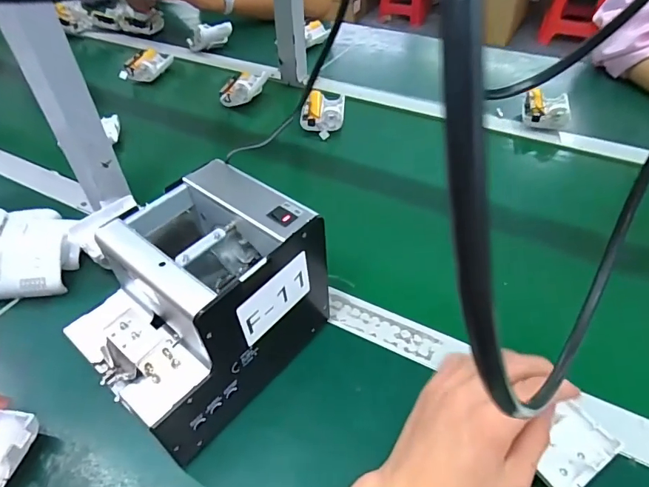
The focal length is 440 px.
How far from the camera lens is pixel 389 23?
8.677ft

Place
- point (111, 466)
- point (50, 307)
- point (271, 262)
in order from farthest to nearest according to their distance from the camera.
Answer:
1. point (50, 307)
2. point (111, 466)
3. point (271, 262)

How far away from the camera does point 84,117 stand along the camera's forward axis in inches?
18.84

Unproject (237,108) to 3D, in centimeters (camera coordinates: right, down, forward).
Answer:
(-15.3, -23.7, 77.1)

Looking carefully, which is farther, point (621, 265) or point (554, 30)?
point (554, 30)

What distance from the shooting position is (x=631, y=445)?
0.355m

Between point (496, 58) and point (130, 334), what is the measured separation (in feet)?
2.715

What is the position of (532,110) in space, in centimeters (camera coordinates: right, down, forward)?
(31.6, -20.2, 66.8)

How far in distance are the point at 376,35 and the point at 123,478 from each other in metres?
0.941

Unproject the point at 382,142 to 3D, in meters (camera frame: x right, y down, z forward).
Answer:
(0.094, -0.165, 0.719)

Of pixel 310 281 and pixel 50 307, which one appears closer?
pixel 310 281

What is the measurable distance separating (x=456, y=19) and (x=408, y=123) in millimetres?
2056

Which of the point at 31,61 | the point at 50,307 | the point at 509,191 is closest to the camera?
the point at 31,61

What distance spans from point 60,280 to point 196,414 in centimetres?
24.9

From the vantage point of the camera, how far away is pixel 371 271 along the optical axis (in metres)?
0.746

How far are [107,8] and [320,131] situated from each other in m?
0.691

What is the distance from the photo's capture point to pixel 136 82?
828 mm

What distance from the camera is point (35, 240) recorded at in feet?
1.559

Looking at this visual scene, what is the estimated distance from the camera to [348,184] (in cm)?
73.1

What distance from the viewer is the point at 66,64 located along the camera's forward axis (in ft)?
1.451

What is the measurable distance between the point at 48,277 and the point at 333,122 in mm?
440

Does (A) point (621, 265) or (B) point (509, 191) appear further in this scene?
(B) point (509, 191)

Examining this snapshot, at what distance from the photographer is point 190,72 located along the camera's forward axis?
89.0 cm
